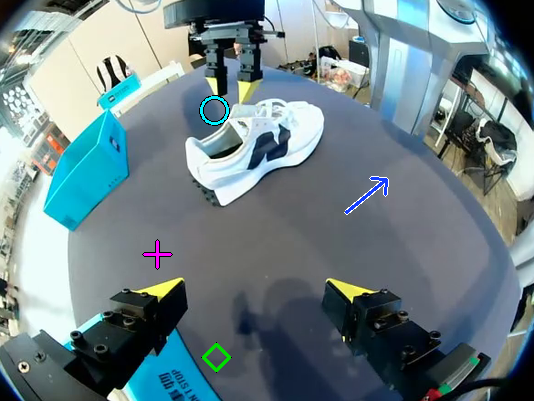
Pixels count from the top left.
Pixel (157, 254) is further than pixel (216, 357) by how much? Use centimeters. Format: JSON {"value_cm": 10.0}
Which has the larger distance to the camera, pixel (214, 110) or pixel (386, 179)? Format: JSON {"value": "pixel (214, 110)"}
